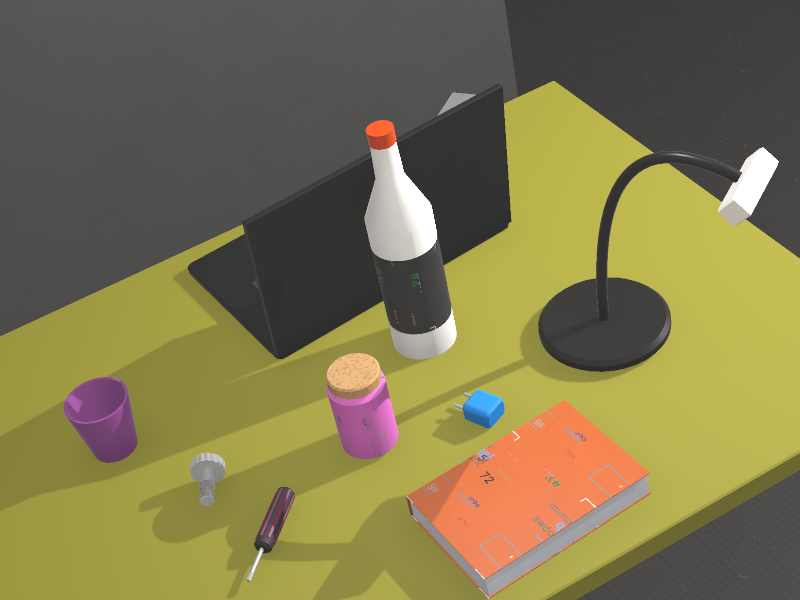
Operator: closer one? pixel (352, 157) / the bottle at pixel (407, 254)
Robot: the bottle at pixel (407, 254)
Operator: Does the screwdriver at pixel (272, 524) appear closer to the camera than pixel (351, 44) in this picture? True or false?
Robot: true
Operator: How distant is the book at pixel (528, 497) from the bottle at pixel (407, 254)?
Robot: 1.0 feet
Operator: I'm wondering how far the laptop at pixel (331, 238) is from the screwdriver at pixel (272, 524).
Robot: 1.1 feet
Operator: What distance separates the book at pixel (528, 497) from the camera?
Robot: 4.8 feet
